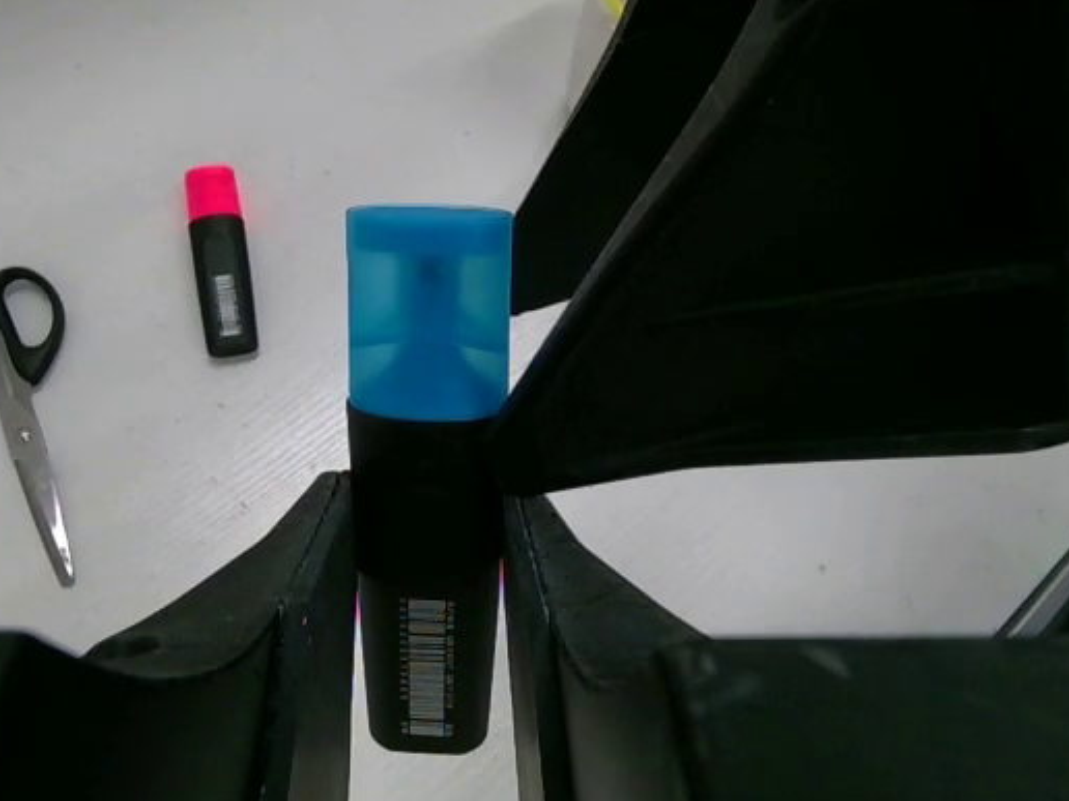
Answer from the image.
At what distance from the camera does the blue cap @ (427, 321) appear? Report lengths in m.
Around 0.121 m
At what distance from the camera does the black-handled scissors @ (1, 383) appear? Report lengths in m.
Around 0.366 m
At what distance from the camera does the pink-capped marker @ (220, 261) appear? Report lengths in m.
Around 0.394 m
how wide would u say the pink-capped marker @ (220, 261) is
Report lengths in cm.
Around 2.6 cm
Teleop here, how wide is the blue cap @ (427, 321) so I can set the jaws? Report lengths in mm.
Around 25 mm
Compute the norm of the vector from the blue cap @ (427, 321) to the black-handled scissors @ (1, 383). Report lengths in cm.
Around 32.0 cm
